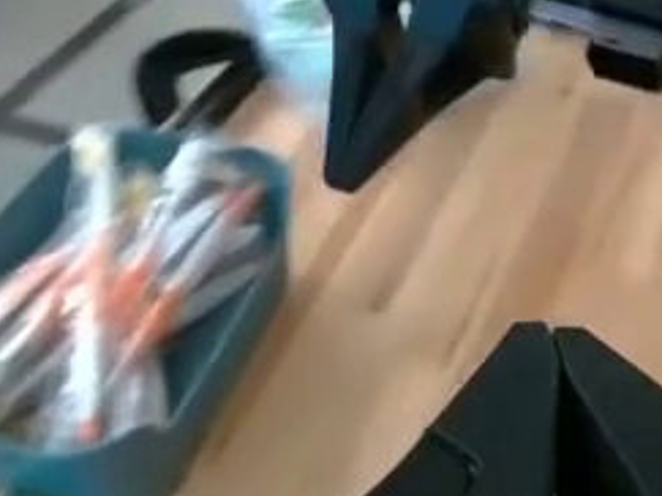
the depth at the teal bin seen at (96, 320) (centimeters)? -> 47.7
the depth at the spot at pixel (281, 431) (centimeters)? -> 48.0
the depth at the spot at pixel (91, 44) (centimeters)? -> 265.3
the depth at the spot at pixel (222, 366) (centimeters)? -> 47.7
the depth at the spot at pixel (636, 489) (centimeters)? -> 6.5
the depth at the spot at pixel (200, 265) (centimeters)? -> 50.0
